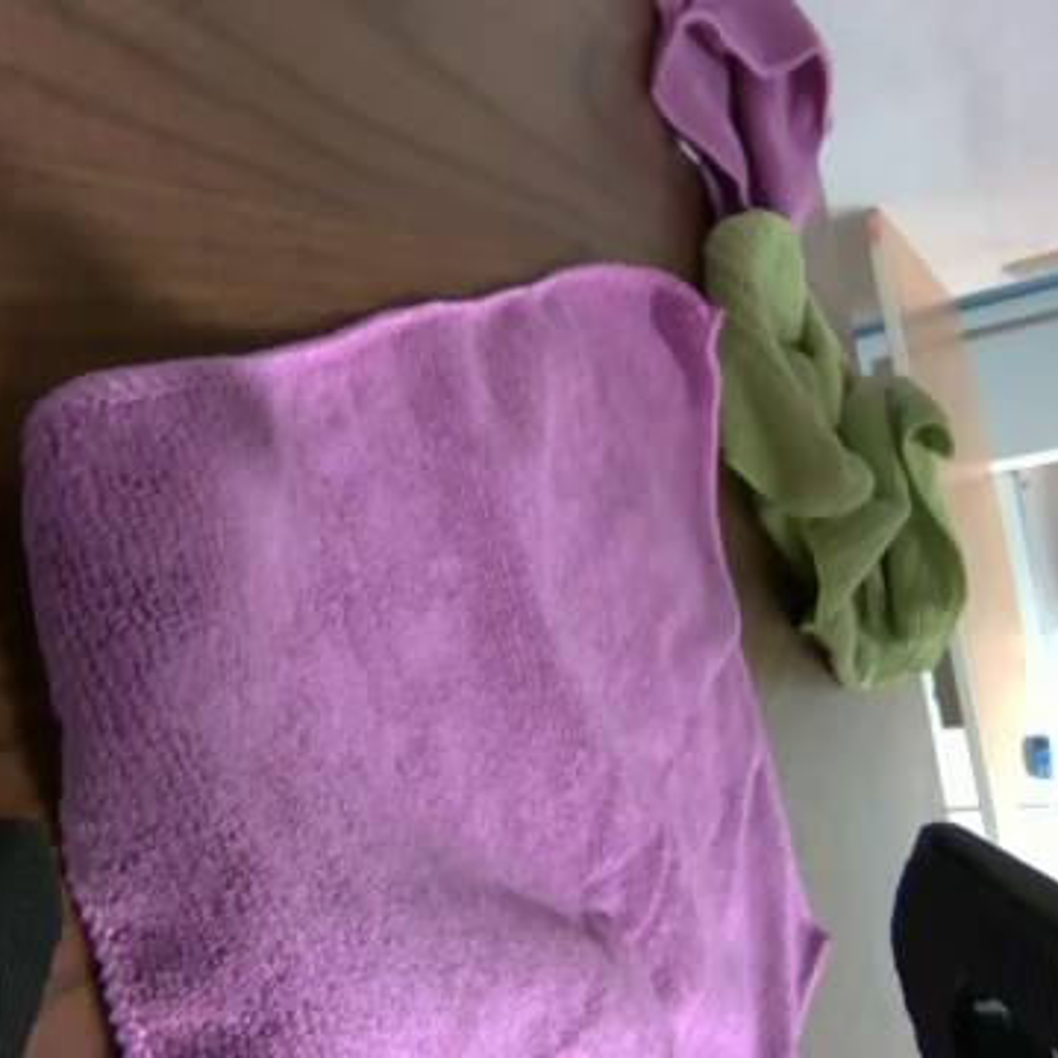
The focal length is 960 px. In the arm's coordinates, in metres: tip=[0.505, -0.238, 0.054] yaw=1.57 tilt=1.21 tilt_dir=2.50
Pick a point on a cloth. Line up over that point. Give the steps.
Cloth: pixel (424, 827)
Where the gripper would land: (89, 875)
Error right in the image ≈ 0.077 m
Error up in the image ≈ 0.012 m
Image right, in the arm's axes = (cos(yaw), sin(yaw)) = (cos(1.57), sin(1.57)) = (0.001, 1.000)
Image up, in the arm's axes = (-sin(yaw), cos(yaw)) = (-1.000, 0.001)
Move = error right * image right + error up * image up = 0.077 * (0.001, 1.000) + 0.012 * (-1.000, 0.001) = (-0.012, 0.077) m
Goal = tip + move = (0.505, -0.238) + (-0.012, 0.077) = (0.493, -0.161) m
Distance to move = sqrt((-0.012)^2 + 0.077^2) = 0.078 m
Lined up before the move (within 0.02 m)? 0.078 >= 0.02, so no
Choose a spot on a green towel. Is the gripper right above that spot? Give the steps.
Green towel: pixel (803, 454)
Where the gripper would land: (89, 875)
Error right in the image ≈ 0.300 m
Error up in the image ≈ 0.182 m
Image right, in the arm's axes = (cos(yaw), sin(yaw)) = (cos(1.57), sin(1.57)) = (0.001, 1.000)
Image up, in the arm's axes = (-sin(yaw), cos(yaw)) = (-1.000, 0.001)
Move = error right * image right + error up * image up = 0.300 * (0.001, 1.000) + 0.182 * (-1.000, 0.001) = (-0.182, 0.300) m
Goal = tip + move = (0.505, -0.238) + (-0.182, 0.300) = (0.323, 0.062) m
Distance to move = sqrt((-0.182)^2 + 0.300^2) = 0.351 m
Lined up (within 0.02 m)? 0.351 >= 0.02, so no
